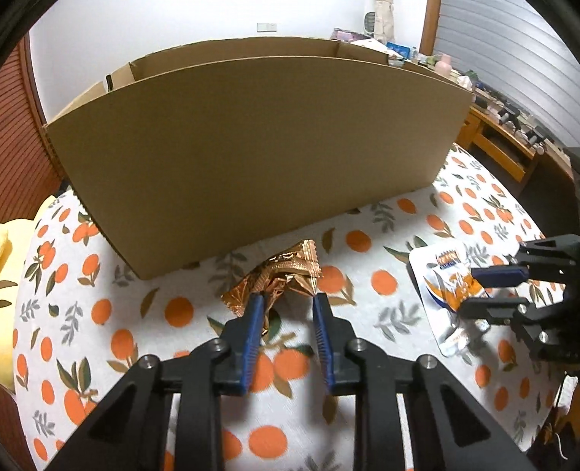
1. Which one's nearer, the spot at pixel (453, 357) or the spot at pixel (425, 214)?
The spot at pixel (453, 357).
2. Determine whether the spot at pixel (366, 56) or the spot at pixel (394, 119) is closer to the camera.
The spot at pixel (394, 119).
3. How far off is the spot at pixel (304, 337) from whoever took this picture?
126 mm.
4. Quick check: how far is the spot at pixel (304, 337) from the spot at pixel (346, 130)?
120 mm.
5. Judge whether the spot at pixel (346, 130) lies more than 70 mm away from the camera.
Yep.
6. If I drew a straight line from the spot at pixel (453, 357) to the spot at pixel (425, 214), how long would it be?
136 mm.
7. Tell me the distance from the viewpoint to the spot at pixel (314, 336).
126 mm.
